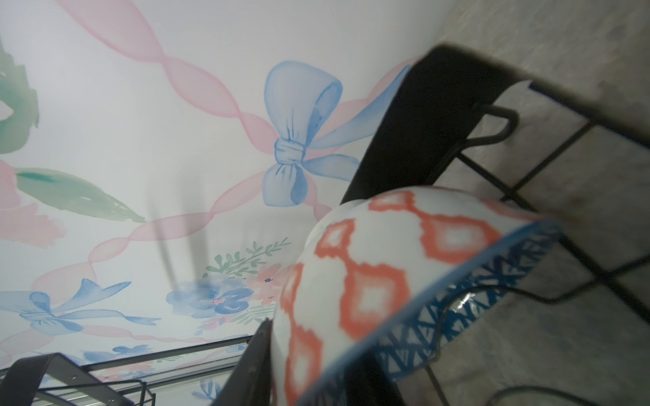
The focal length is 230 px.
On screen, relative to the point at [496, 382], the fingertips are higher.
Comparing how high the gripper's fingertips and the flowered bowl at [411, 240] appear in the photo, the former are lower.
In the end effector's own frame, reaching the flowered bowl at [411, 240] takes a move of 0.028 meters to the right, 0.053 meters up and 0.013 meters back.
